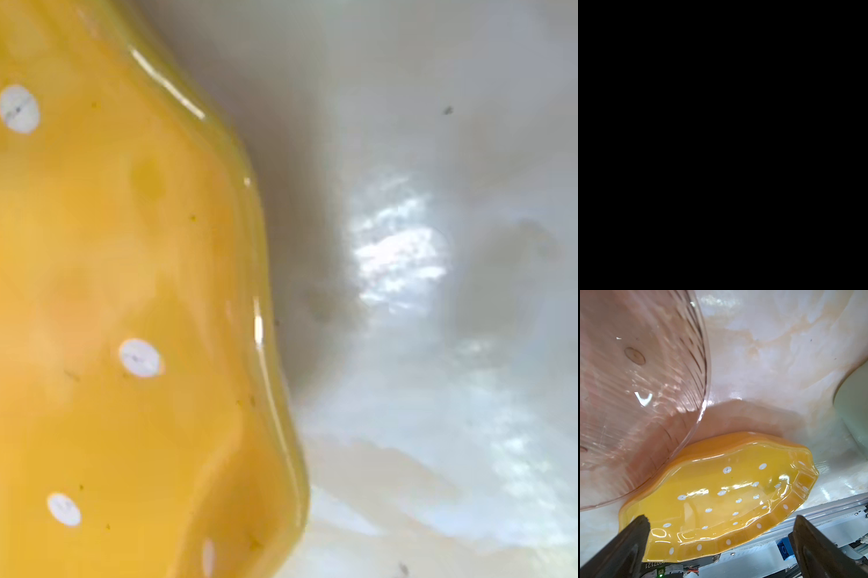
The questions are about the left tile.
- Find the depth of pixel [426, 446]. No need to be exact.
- Approximately 6 inches.
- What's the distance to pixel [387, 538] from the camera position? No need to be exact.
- Looks like 6 inches.
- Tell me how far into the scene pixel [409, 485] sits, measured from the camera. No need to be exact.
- Depth: 6 inches.
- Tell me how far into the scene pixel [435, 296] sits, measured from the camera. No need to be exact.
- The depth is 5 inches.
